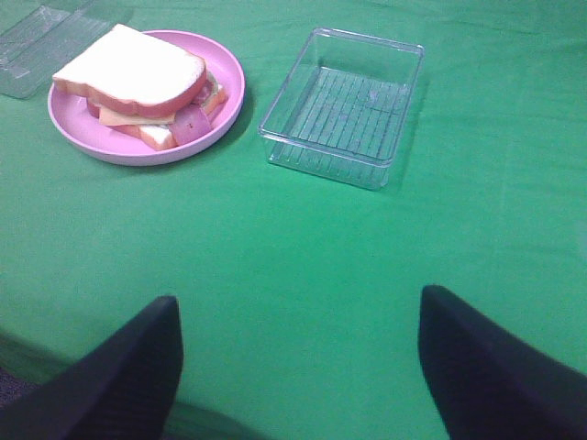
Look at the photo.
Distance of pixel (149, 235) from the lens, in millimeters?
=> Depth: 417 millimeters.
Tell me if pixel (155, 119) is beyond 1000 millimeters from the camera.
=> No
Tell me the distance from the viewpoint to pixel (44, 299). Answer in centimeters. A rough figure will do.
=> That's 38 centimeters.
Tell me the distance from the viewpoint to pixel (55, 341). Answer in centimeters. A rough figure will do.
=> That's 36 centimeters.
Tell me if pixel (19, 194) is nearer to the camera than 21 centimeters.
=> No
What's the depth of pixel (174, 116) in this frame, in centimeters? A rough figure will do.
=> Maybe 47 centimeters.
